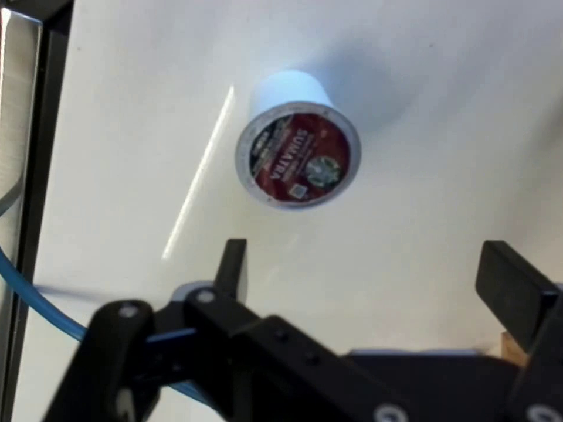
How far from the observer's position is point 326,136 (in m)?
0.163

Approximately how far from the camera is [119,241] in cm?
24.9

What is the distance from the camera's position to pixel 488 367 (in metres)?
0.092

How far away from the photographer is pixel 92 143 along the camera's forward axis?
20.8 cm

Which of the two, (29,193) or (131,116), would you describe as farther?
(29,193)

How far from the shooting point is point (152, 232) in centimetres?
24.7

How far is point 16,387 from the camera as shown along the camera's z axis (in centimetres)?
35.0

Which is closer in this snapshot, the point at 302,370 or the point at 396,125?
the point at 302,370

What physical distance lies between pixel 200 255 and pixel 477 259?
17.9 cm

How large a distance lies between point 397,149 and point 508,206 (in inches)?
3.38

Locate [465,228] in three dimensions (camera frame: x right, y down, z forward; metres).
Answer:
(0.113, 0.011, 0.264)

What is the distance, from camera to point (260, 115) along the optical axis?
15.6 centimetres

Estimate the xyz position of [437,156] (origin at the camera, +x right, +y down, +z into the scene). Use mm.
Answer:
(83, -29, 228)

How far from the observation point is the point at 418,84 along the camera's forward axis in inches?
7.88

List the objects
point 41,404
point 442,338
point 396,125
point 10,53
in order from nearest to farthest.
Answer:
point 396,125 → point 10,53 → point 442,338 → point 41,404

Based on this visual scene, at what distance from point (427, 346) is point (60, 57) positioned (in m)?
0.327

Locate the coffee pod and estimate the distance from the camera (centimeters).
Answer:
(298, 153), 16.7 centimeters

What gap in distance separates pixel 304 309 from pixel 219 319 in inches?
8.14
